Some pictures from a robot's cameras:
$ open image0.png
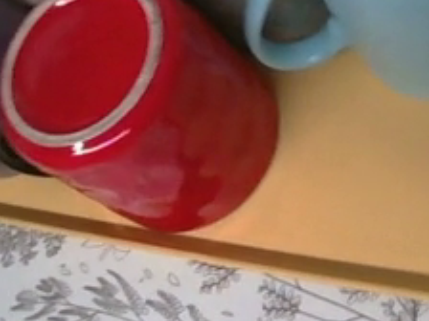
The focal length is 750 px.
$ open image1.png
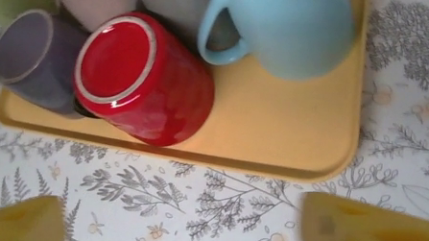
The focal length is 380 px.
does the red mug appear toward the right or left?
left
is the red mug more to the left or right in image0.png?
left
